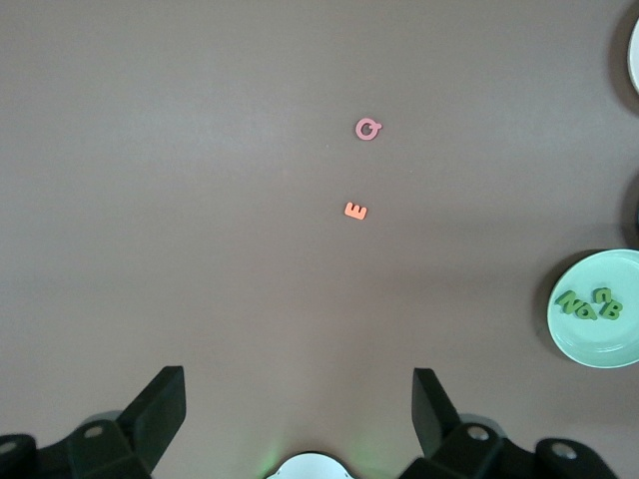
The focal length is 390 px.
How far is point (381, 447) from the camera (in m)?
0.70
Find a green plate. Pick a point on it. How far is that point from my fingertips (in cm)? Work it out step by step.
Where the fingertips would meet: pixel (298, 390), depth ≈ 16.4 cm
Green plate: pixel (609, 343), depth ≈ 63.8 cm
Ahead = object depth - fingertip depth = 63.8 - 16.4 = 47.4 cm
Right of the fingertips ≈ 48.7 cm
Down from the fingertips ≈ 10.4 cm
Straight-line distance = sqrt(ahead^2 + right^2 + down^2) = sqrt(47.4^2 + 48.7^2 + 10.4^2) = 68.8 cm
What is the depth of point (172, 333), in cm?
68.4
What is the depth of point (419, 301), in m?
0.65
